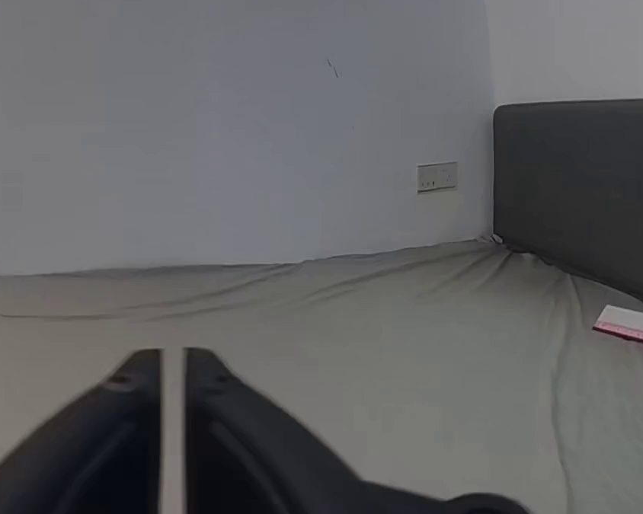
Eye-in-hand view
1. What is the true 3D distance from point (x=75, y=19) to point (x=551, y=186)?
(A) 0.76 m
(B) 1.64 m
B
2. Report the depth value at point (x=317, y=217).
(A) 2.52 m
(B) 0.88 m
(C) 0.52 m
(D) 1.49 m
D
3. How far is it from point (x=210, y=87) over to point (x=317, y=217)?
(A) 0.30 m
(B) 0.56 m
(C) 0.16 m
B
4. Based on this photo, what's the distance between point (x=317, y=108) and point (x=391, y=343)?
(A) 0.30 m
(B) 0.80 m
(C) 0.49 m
B
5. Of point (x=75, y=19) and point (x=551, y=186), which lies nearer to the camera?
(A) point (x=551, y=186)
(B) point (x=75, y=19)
B
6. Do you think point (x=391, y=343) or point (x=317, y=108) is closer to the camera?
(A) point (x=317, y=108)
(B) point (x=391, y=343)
B
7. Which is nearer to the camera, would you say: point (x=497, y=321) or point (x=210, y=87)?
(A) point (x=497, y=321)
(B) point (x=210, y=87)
A
